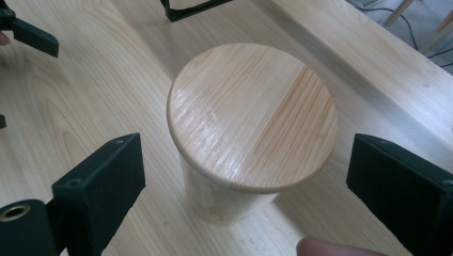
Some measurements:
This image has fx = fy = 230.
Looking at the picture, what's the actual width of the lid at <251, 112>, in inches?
Somewhere near 2.9 inches.
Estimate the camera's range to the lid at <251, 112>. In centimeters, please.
Close to 10.0 centimeters.
